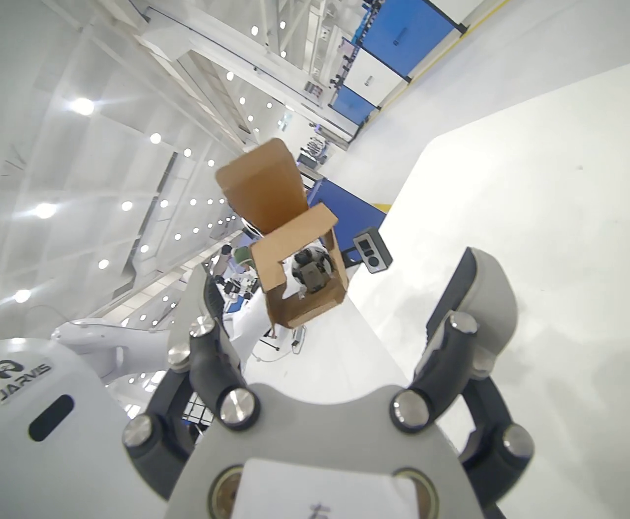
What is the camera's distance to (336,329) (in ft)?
7.09

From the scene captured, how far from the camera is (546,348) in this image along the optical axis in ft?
0.87

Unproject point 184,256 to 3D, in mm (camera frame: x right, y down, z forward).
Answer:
(-4020, 187, 6721)

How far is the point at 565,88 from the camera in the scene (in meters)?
0.40

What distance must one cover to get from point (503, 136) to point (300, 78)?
521.9 cm

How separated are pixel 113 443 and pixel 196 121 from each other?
659.7 cm

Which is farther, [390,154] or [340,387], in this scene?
[390,154]

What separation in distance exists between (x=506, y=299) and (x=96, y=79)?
17.626 ft

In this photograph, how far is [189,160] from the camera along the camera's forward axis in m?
5.66

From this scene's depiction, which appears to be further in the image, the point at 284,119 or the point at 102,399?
the point at 284,119

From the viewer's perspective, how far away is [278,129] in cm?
649.1

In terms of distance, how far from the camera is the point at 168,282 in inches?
238.23

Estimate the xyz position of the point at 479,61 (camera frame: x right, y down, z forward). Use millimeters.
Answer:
(1560, -1913, 2281)

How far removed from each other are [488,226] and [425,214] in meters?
0.20

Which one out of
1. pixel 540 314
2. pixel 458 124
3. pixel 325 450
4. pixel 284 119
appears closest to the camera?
pixel 325 450

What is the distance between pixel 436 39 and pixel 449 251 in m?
4.52

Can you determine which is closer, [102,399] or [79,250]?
[102,399]

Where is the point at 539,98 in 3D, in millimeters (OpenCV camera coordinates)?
(431, -306, 450)

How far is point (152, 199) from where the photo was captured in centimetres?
517.2

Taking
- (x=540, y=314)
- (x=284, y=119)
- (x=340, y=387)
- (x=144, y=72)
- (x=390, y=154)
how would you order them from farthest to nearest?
(x=284, y=119) → (x=144, y=72) → (x=390, y=154) → (x=340, y=387) → (x=540, y=314)

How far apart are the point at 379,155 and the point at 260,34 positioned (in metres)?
4.16

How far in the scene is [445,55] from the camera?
3337mm

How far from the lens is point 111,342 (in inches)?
16.77
